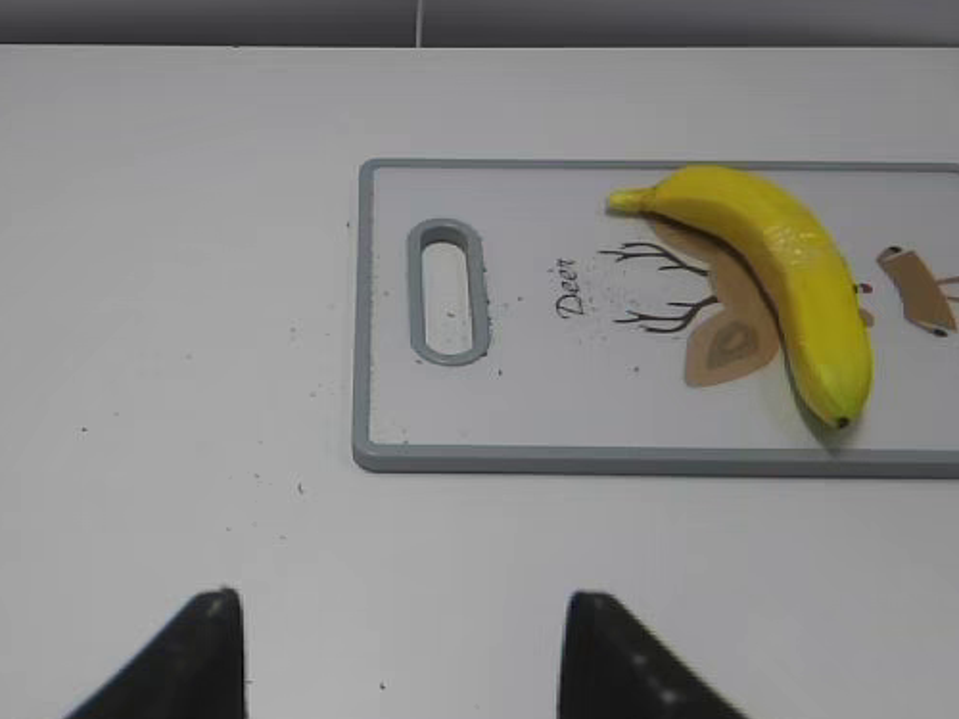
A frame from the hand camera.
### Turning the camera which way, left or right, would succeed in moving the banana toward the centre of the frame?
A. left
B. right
B

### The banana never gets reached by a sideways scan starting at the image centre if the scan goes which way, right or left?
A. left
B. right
A

